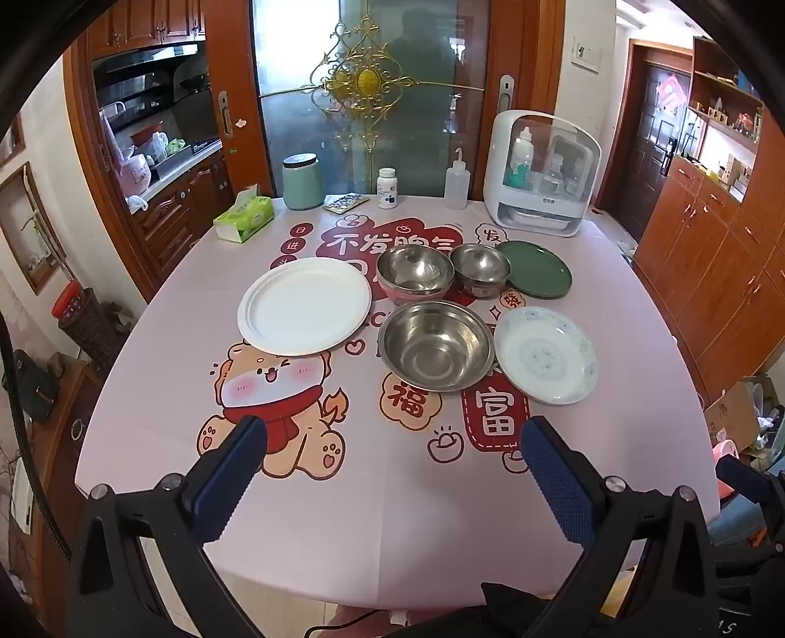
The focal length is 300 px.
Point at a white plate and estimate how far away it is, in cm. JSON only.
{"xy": [304, 305], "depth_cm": 49.7}
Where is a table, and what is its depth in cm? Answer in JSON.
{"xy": [442, 530], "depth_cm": 27.8}
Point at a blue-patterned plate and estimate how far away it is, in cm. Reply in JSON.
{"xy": [546, 355], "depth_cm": 42.2}
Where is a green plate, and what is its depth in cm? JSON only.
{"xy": [537, 269], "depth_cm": 56.6}
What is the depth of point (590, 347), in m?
0.403
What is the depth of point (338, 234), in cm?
64.8
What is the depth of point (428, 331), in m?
0.442
